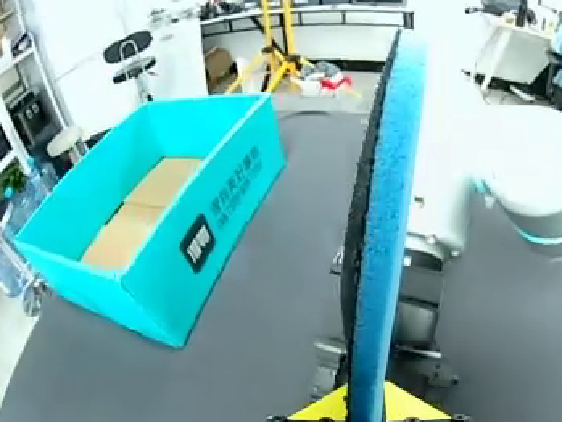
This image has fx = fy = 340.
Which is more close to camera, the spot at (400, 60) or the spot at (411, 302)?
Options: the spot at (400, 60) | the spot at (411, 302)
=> the spot at (400, 60)
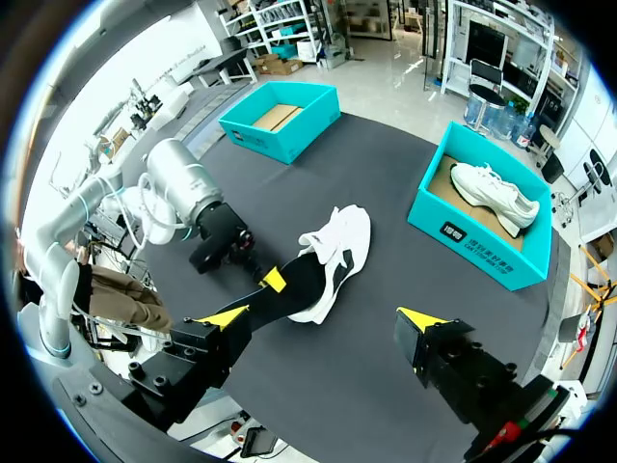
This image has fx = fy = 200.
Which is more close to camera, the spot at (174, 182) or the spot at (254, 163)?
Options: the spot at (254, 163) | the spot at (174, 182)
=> the spot at (174, 182)
